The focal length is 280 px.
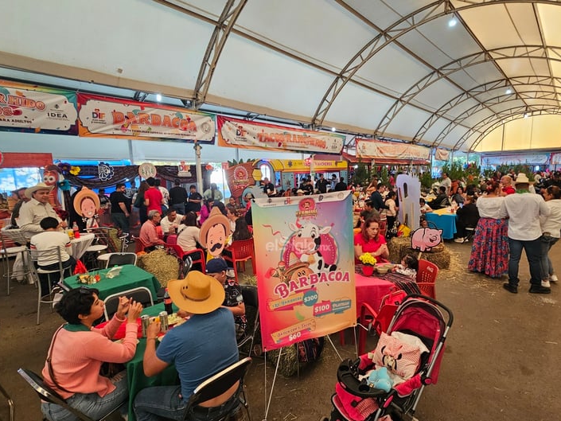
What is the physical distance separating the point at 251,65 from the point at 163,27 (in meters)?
2.54

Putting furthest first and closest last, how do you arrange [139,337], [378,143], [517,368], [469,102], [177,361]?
[469,102], [378,143], [517,368], [139,337], [177,361]

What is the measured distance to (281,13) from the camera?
21.4 feet

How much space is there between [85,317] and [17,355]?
2243mm

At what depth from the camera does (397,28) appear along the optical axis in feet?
28.6

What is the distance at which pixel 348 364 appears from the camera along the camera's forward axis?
2041 millimetres

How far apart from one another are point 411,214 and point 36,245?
7.10 m

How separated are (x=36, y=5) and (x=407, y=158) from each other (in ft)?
56.7

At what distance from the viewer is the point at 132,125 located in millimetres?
5805

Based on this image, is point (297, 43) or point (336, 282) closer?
point (336, 282)

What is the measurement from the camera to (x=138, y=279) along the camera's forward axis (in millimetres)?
3099

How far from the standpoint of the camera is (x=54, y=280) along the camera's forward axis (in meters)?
4.24

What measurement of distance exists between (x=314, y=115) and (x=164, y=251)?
809 centimetres

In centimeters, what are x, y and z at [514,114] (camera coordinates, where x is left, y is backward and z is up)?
(-1979, -2508, 811)

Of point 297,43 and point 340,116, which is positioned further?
point 340,116

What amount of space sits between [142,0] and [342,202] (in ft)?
18.4

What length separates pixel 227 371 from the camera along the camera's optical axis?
5.18 ft

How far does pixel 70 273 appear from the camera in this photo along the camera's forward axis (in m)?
4.58

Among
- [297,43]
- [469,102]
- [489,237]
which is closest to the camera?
[489,237]

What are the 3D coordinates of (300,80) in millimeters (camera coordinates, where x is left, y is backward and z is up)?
(-618, -9122, 4203)

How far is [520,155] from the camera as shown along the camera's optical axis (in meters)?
27.1

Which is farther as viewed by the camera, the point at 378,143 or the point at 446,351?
the point at 378,143

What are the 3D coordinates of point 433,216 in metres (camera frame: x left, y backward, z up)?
(-4.13, -7.90, -0.18)
